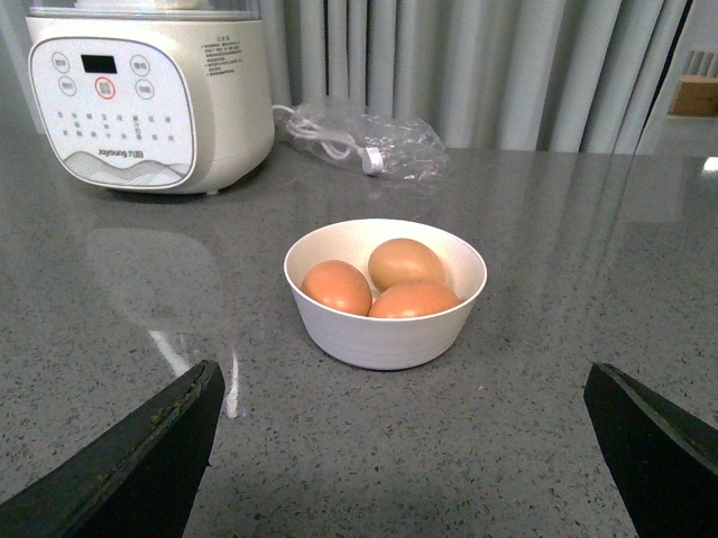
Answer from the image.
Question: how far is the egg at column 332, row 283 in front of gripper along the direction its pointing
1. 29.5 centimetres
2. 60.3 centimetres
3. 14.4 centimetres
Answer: 3. 14.4 centimetres

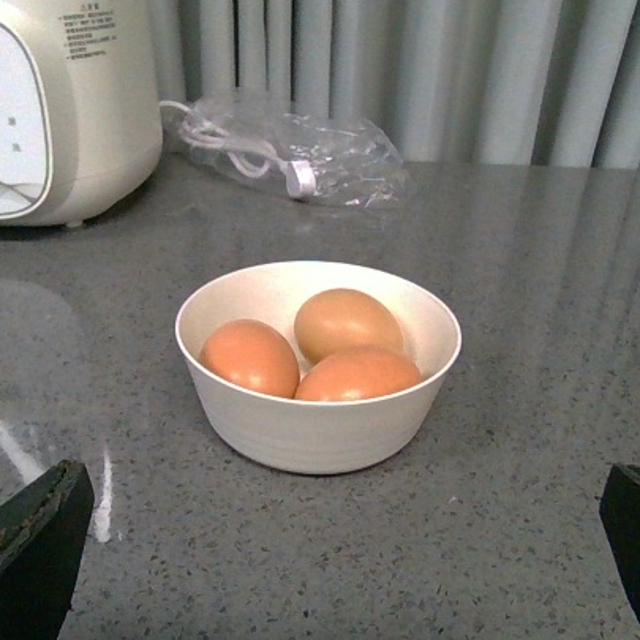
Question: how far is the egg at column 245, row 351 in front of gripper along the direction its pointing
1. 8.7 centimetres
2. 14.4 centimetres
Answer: 2. 14.4 centimetres

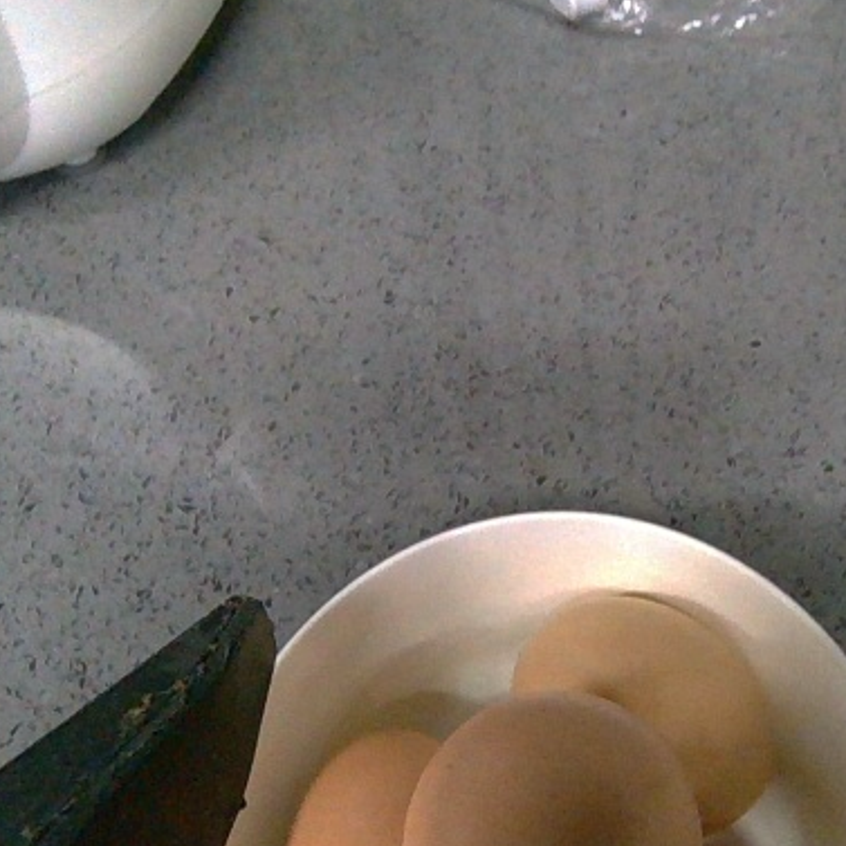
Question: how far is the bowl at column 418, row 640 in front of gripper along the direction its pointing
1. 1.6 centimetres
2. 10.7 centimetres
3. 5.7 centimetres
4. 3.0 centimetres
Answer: 3. 5.7 centimetres

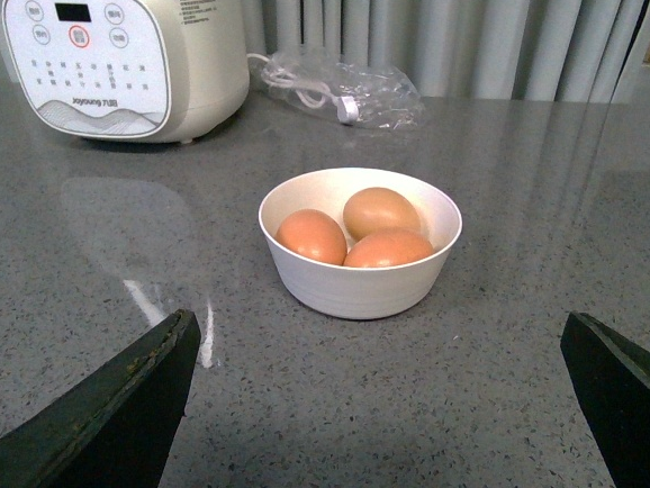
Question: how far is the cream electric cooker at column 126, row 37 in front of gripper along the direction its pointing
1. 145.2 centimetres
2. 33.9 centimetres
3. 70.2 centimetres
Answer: 2. 33.9 centimetres

